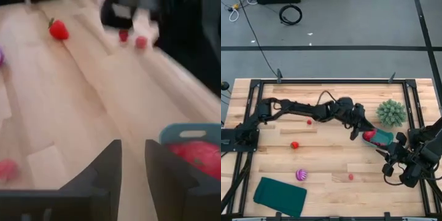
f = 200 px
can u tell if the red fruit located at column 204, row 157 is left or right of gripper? Hmm, right.
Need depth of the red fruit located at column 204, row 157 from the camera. It's roughly 22.5 cm from the lens.
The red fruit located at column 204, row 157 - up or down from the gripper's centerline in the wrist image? Move the hand down.
